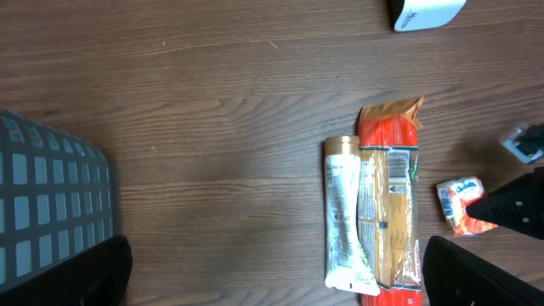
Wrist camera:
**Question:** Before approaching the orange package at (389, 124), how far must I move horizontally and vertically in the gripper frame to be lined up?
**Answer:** 15.6 centimeters to the right and 5.5 centimeters down.

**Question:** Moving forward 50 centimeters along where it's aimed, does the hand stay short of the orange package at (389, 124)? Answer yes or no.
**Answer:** No.

